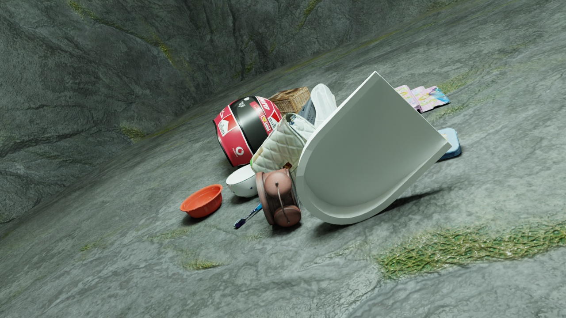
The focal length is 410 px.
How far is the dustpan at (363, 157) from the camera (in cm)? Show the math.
Opposite edges: (310, 212), (415, 109)
Physical size ≈ 26.5 cm
Size in pixels = √((415 − 310)² + (212 − 109)²) = 147 px
Distance = focal length × physical size / size in pixels = 410 × 26.5 / 147 = 73.9 cm
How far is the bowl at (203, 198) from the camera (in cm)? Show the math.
Opposite edges: (180, 209), (222, 187)
Physical size ≈ 13.4 cm
Size in pixels = √((222 − 180)² + (209 − 187)²) = 47 px
Distance = focal length × physical size / size in pixels = 410 × 13.4 / 47 = 116.9 cm
